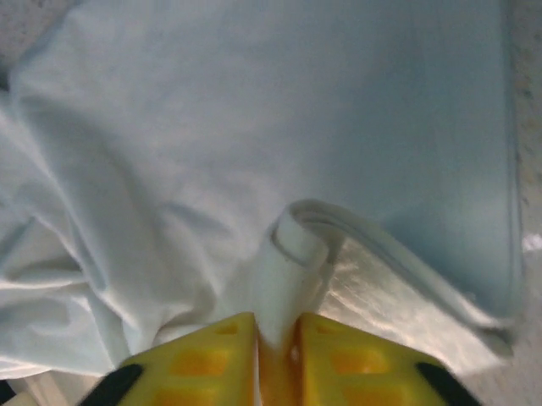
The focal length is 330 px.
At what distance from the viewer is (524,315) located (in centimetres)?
11.5

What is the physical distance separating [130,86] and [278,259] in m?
0.135

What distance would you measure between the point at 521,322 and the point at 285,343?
0.091 metres

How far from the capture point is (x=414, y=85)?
4.19 inches

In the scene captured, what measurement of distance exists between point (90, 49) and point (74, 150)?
0.183ft

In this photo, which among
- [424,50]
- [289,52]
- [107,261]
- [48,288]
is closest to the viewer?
[424,50]

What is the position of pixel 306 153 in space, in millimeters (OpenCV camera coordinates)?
(14, -21, 135)

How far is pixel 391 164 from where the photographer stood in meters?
0.119

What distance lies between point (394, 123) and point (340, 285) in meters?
0.069

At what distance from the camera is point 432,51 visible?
10.1 cm

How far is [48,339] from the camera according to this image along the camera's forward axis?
0.281 m

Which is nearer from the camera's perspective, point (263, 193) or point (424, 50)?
point (424, 50)

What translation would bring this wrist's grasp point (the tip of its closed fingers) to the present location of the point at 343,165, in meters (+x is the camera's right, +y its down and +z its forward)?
(0.026, -0.051, 0.035)

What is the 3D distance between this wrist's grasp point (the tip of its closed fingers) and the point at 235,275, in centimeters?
9.3

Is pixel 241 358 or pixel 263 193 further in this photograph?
pixel 263 193

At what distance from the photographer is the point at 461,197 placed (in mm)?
112

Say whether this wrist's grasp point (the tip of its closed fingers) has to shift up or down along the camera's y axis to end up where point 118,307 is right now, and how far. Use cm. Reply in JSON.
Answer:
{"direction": "down", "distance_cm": 2.0}

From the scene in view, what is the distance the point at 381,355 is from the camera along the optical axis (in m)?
0.067

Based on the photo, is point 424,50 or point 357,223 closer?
point 424,50

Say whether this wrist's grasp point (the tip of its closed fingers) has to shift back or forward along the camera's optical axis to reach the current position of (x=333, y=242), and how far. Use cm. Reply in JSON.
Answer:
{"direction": "forward", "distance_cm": 3.7}

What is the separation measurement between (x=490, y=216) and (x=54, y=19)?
0.231 meters

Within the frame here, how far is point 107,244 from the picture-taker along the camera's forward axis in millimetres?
181

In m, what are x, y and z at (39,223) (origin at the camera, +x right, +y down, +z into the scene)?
(-0.173, 0.013, 0.244)

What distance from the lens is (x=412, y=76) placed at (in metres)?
0.106

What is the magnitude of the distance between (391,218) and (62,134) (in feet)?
0.602

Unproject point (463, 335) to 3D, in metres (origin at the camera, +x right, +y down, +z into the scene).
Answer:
(0.073, 0.049, 0.124)

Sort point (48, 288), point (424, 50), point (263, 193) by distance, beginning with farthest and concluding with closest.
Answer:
point (48, 288)
point (263, 193)
point (424, 50)
